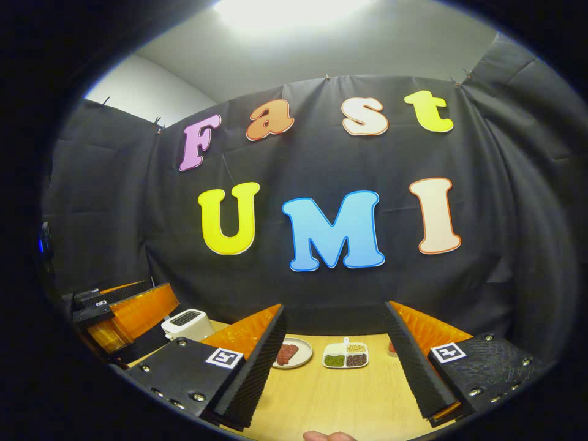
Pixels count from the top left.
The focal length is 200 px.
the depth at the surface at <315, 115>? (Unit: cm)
76.2
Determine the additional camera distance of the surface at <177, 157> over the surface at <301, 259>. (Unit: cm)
18.8
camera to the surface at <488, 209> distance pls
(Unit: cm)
49.0
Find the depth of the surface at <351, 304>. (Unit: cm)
65.3
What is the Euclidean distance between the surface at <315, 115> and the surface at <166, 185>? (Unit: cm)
84.2
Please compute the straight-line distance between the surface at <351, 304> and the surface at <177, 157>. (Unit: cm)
117.5
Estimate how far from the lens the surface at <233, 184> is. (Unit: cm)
84.2
